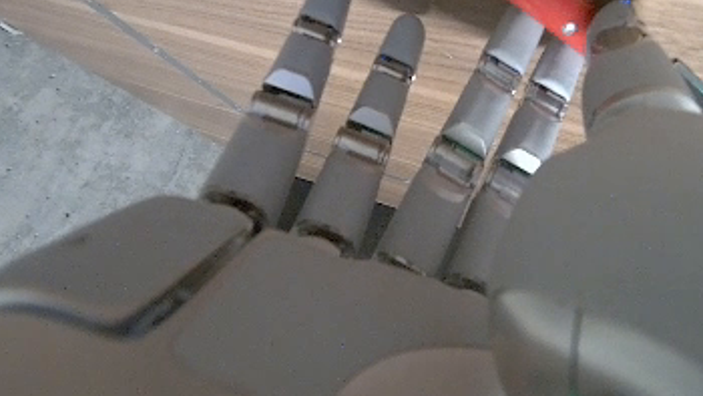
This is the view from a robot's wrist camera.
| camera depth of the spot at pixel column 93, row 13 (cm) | 36.3 |
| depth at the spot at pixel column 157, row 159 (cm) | 71.0 |
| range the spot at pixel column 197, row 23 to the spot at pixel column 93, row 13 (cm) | 11.3 |
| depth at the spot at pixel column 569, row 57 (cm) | 12.6 |
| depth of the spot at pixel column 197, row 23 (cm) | 29.7 |
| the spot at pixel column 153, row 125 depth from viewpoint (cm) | 68.8 |
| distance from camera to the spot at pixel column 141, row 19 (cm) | 33.3 |
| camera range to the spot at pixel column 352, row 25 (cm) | 21.3 |
